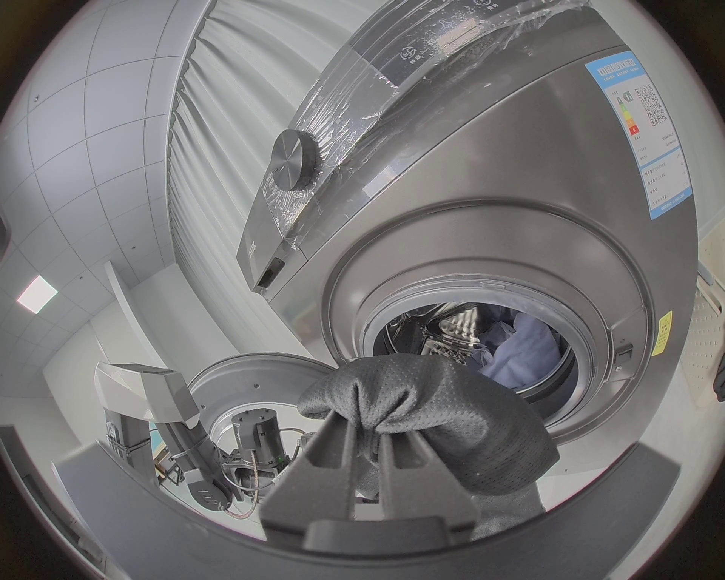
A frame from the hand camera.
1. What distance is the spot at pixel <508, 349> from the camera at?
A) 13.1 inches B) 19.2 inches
A)
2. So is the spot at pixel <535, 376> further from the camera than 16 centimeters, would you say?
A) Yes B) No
A)
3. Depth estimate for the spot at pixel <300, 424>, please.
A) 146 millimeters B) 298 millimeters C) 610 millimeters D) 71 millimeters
B)
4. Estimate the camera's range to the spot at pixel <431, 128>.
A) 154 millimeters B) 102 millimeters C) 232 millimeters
B)
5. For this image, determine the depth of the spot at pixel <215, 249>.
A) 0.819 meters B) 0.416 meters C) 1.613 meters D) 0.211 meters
C)
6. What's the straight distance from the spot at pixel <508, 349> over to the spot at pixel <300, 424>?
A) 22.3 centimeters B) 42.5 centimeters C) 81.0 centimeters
B)
